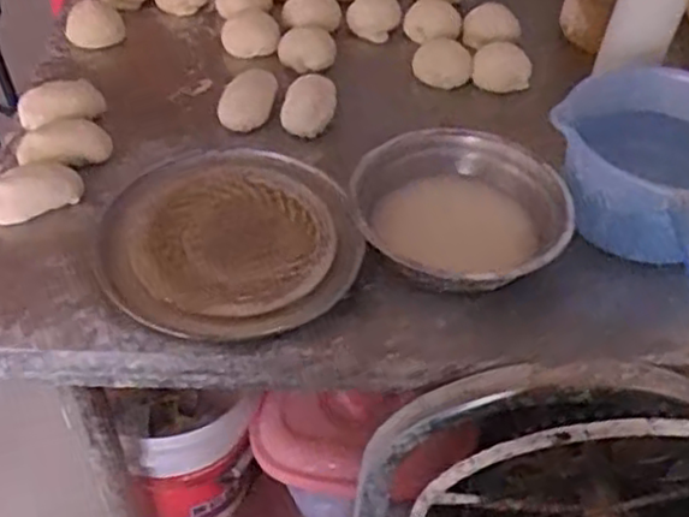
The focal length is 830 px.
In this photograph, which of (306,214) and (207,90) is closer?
(306,214)

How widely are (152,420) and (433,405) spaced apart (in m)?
0.699

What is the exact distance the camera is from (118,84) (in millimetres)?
898

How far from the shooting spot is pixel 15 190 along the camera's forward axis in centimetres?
74.2

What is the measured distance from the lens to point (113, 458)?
0.906m

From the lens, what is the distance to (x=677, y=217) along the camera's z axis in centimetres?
70.4

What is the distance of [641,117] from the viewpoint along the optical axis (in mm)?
813

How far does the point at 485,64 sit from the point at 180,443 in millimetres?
573

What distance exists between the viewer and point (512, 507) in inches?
24.92

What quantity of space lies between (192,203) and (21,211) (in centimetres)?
15.7

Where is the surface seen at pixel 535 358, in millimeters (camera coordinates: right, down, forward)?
(155, 82, 683)

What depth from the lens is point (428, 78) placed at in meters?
0.957

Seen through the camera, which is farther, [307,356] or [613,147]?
[613,147]

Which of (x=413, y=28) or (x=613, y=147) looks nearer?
(x=613, y=147)

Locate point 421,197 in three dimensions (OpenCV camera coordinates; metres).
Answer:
(0.072, -0.057, 0.782)

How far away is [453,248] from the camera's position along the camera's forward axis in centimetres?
77.5

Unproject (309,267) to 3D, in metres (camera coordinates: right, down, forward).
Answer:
(-0.031, 0.008, 0.724)

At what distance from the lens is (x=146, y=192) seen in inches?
30.52

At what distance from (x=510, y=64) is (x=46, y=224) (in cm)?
53.3

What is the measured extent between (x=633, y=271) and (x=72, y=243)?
0.512m

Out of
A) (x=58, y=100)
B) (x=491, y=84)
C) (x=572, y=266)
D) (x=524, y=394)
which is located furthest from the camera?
(x=491, y=84)

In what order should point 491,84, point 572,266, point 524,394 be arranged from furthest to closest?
point 491,84 > point 572,266 > point 524,394

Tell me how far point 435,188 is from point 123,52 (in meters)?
0.410
